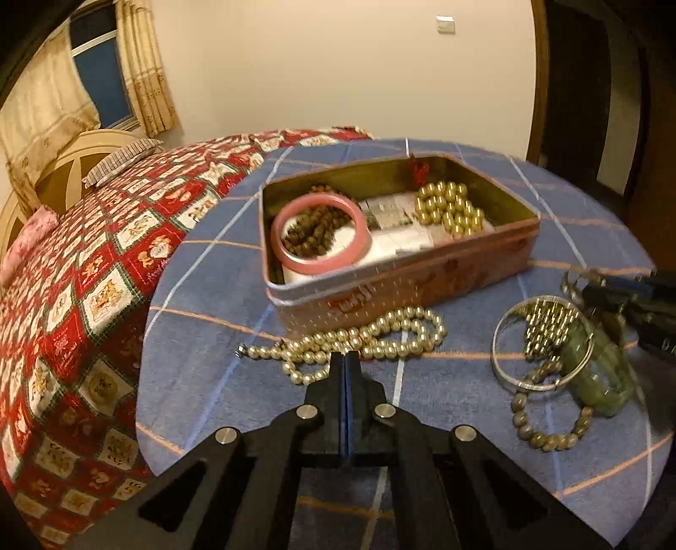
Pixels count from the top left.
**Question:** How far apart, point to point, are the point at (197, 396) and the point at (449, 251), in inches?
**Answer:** approx. 6.5 in

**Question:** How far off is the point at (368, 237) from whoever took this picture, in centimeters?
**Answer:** approx. 22.1 cm

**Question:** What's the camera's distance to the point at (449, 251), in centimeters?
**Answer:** approx. 13.9 cm

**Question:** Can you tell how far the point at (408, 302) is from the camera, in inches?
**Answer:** approx. 6.1 in

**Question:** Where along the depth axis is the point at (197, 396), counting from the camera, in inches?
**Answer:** approx. 4.8 in

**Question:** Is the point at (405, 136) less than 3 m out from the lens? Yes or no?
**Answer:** yes

